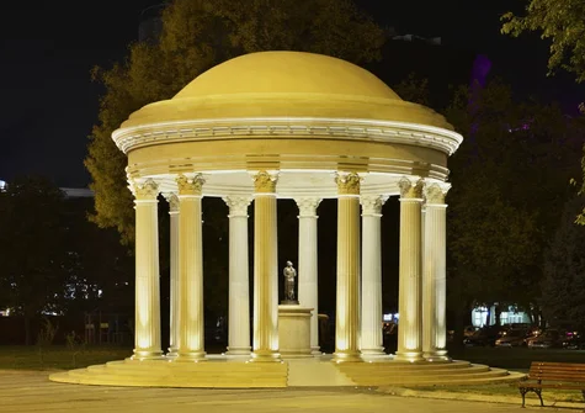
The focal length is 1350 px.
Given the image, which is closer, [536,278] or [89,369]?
[89,369]

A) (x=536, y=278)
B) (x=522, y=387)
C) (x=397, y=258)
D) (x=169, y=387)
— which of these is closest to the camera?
(x=522, y=387)

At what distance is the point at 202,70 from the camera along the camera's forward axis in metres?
53.7

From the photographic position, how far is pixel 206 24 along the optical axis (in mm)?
54650

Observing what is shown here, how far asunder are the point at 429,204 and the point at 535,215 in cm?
2238

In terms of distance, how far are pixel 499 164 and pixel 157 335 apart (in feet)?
91.9

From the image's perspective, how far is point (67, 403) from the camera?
30105 millimetres

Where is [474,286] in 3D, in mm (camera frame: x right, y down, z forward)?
(8942, 3927, 66195)

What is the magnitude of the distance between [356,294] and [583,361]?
2227 centimetres

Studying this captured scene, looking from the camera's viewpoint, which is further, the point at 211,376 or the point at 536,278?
the point at 536,278

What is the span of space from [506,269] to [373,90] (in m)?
27.8

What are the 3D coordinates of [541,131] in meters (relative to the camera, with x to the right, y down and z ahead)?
(12.03, -3.63, 65.29)

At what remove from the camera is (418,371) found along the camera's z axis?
3749cm

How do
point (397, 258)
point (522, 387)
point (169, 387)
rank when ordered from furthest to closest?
point (397, 258), point (169, 387), point (522, 387)

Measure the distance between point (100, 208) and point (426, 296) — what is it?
18.1m

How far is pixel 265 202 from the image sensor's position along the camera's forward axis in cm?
3830

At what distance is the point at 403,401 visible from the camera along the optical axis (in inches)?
1197

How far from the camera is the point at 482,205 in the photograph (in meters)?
60.3

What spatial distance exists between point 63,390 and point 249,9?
2321 cm

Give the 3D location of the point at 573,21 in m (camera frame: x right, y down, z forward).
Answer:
(6.10, -4.02, 29.35)

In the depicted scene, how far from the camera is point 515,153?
65.0m

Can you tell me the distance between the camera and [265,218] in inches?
1510

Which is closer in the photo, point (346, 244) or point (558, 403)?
point (558, 403)
